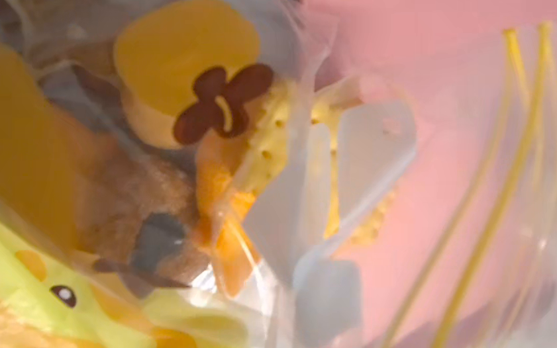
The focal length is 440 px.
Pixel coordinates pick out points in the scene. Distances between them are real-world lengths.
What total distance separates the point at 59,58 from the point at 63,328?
69 mm

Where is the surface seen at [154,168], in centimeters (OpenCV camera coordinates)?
(-3.4, -0.2, 12.6)

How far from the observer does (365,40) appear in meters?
0.160

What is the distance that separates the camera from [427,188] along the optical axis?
195 millimetres

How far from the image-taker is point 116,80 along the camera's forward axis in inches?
4.87

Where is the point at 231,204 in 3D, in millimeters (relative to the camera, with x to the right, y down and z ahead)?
(-13, 8, 127)

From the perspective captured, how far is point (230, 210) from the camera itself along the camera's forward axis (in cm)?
12.7

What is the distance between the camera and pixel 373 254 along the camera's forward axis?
0.190 meters

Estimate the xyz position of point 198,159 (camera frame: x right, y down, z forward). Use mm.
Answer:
(-22, -4, 128)

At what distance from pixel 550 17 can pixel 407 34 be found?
0.265 ft

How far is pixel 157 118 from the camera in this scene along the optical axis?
12.5cm

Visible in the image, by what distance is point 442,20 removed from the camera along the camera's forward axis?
171mm

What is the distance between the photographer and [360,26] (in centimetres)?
15.8

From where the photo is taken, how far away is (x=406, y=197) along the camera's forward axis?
0.629 ft

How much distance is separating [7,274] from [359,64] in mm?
125
